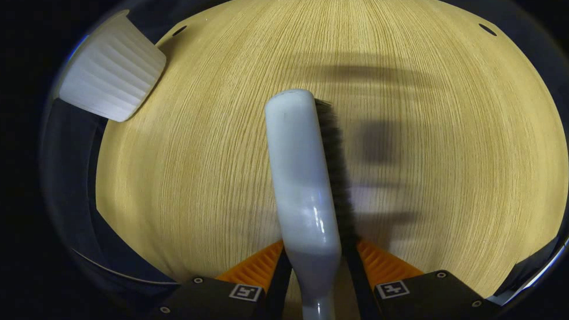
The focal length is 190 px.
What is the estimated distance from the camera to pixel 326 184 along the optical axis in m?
0.11

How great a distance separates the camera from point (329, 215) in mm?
102

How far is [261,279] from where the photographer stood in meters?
0.08

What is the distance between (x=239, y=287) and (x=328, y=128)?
148 mm

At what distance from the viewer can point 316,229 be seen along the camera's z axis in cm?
9.9

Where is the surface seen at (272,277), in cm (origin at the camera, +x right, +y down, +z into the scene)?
(-0.9, 7.1, 8.1)

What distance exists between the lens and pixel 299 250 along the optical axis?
10.0 centimetres

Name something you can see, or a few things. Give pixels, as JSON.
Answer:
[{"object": "wooden desktop", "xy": [451, 149]}, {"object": "bin", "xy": [109, 76]}, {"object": "small white broom", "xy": [302, 178]}]

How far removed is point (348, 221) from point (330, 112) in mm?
110

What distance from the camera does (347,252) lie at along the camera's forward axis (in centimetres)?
10.6

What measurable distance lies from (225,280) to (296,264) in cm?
4.8

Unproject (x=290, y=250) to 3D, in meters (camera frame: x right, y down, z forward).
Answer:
(0.002, 0.064, 0.104)

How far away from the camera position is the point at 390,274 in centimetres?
6.6

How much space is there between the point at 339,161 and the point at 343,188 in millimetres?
26

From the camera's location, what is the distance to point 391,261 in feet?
0.26
